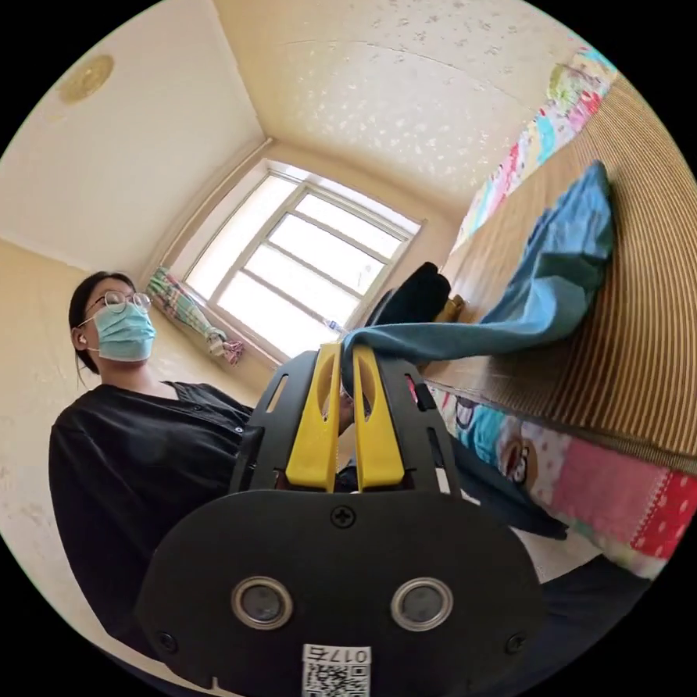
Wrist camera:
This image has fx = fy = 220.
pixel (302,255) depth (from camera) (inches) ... 82.5
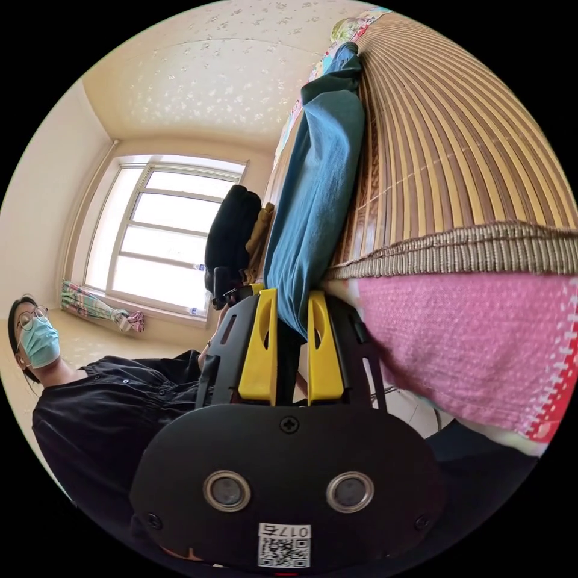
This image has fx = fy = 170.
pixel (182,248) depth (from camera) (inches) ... 65.0
